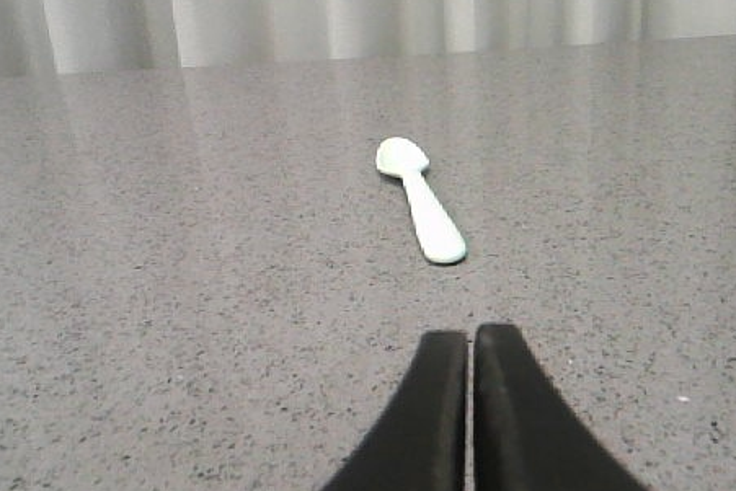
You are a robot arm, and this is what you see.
Looking down from my wrist, is the spoon off to my left? Answer: Yes.
Still short of the spoon after the jaws advance 30 centimetres straight ahead? Answer: Yes.
